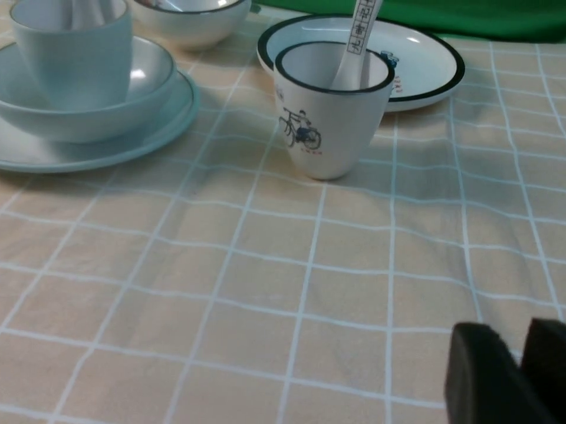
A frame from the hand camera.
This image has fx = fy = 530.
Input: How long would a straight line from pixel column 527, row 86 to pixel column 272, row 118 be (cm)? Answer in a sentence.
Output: Taking depth into account, pixel column 527, row 86 and pixel column 272, row 118 are 26.0 cm apart.
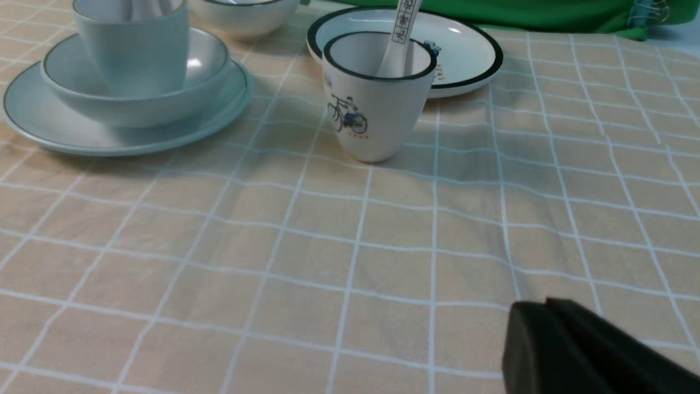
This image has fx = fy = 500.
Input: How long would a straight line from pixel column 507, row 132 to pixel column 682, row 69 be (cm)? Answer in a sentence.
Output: Taking depth into account, pixel column 507, row 132 and pixel column 682, row 69 are 27.4 cm apart.
